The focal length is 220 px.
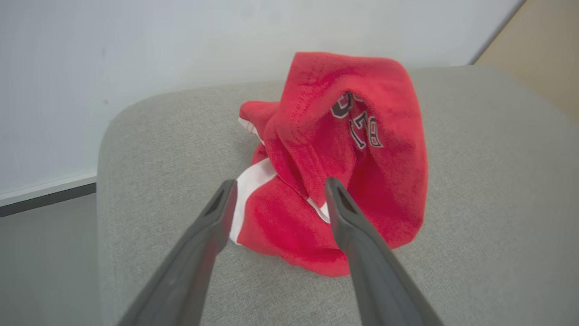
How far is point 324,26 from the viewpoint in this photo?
1.614 feet

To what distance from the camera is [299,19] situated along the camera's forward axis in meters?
0.453

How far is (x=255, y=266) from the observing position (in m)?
0.170

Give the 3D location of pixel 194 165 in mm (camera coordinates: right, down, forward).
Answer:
(-88, 3, 204)

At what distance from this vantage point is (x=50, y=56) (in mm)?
319

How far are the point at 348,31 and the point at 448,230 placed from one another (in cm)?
48.4

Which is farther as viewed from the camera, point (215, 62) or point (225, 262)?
point (215, 62)

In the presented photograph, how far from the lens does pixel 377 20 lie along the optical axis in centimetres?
53.2

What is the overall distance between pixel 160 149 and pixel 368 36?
0.568 meters

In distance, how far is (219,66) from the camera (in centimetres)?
46.4

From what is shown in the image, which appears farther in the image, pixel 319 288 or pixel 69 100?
pixel 69 100

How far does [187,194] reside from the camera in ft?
0.619

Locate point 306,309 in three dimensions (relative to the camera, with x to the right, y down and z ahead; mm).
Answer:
(13, 111, 164)

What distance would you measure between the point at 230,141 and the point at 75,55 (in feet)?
1.104

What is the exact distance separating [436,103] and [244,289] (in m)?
0.417

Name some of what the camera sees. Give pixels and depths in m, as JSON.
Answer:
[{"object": "grey seat", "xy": [475, 204], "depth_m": 0.263}]

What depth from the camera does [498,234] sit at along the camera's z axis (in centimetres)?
25.2

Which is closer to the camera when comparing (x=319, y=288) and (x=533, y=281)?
(x=319, y=288)
